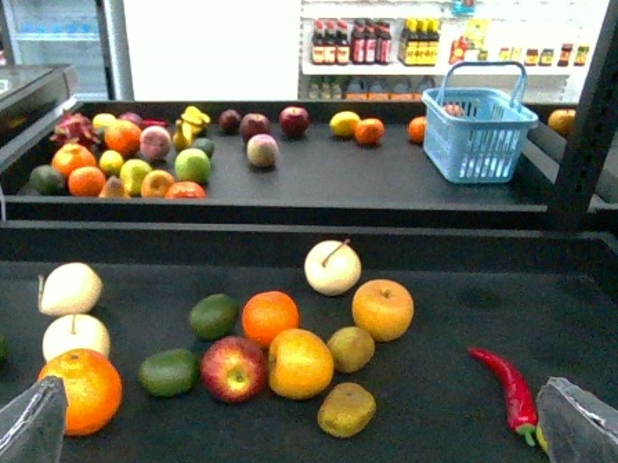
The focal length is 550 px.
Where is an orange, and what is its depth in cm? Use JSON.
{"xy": [91, 379], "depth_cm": 61.9}
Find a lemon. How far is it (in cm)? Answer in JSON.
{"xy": [343, 123], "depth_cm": 170.8}
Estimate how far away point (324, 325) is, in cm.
85.0
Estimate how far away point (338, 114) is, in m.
1.835
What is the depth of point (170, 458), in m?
0.624
